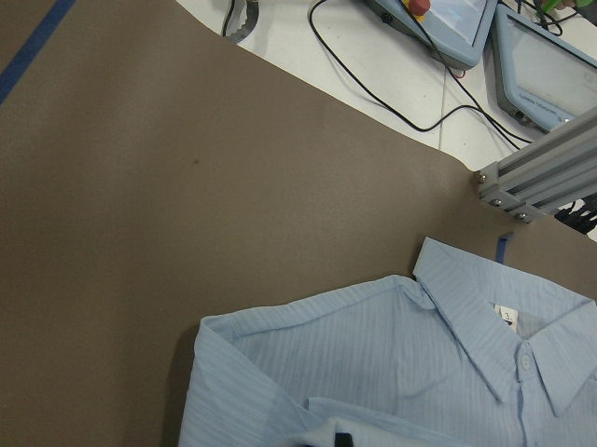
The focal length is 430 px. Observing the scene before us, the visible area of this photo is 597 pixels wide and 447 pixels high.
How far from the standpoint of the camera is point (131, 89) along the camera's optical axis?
293 mm

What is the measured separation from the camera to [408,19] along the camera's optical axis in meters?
0.600

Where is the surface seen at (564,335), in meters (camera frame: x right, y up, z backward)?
(0.239, -0.099, -0.389)

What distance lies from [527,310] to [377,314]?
16.1 centimetres

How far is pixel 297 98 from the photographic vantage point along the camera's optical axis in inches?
13.98

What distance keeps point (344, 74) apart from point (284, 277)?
1.139ft

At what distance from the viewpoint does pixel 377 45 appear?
0.599 meters

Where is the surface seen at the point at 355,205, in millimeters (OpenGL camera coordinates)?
(45, 16, -343)

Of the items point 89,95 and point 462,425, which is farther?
point 462,425

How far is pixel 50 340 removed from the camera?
22.3 cm

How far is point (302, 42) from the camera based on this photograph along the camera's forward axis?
21.10 inches

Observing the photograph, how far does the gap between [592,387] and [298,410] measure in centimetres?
29.5

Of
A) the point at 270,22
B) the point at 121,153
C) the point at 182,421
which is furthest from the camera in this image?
the point at 270,22

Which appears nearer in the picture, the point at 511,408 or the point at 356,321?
the point at 356,321

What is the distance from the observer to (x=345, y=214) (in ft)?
1.100

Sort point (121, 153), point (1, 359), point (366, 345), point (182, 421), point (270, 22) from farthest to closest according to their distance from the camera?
point (270, 22) > point (366, 345) > point (121, 153) > point (182, 421) > point (1, 359)

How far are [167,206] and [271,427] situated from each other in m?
0.148

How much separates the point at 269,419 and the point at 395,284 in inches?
5.48

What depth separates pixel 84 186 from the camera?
25.8cm

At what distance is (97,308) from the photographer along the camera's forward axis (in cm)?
23.8

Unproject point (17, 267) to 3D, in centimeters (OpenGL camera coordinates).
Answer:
(-14.8, -2.2, -22.8)

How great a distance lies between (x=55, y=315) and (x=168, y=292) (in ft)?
0.194
